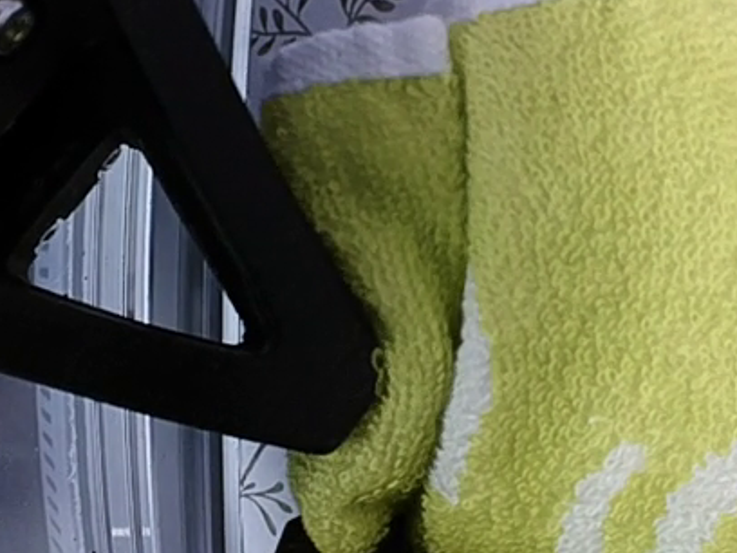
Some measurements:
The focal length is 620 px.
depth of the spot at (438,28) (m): 0.082
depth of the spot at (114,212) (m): 0.189
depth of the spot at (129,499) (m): 0.188
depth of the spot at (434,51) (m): 0.082
